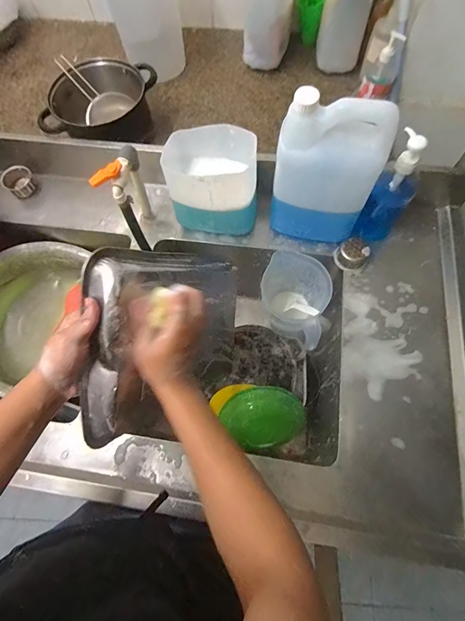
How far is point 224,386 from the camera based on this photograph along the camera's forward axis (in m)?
0.835

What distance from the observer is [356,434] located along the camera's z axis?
2.089 ft

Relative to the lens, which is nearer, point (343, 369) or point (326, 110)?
point (326, 110)

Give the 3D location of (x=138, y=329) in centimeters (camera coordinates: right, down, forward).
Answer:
(-12.3, 2.5, 43.3)

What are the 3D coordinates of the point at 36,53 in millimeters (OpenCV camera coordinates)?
(-614, -805, 1039)

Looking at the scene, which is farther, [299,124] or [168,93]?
[168,93]

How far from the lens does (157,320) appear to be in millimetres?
434

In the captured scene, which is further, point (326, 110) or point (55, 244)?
point (55, 244)

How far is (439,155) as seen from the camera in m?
1.019

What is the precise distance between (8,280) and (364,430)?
0.969 m

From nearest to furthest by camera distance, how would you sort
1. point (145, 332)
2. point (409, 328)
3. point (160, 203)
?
1. point (145, 332)
2. point (409, 328)
3. point (160, 203)

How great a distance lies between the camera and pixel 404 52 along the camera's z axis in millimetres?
808

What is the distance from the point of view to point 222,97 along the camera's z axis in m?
0.958

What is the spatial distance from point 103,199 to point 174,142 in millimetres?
283

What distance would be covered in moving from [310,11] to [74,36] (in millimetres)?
752

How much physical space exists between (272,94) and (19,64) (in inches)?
31.33

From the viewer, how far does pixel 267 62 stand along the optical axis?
957 millimetres

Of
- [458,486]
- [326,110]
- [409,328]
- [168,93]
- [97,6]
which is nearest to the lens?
[326,110]

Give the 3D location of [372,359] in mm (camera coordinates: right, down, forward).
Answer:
(291, 102, 692)

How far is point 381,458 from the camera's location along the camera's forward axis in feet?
2.030

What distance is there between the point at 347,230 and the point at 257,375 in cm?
40.3

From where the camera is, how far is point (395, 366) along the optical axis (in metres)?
0.682

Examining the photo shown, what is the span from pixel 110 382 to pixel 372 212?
0.612 metres
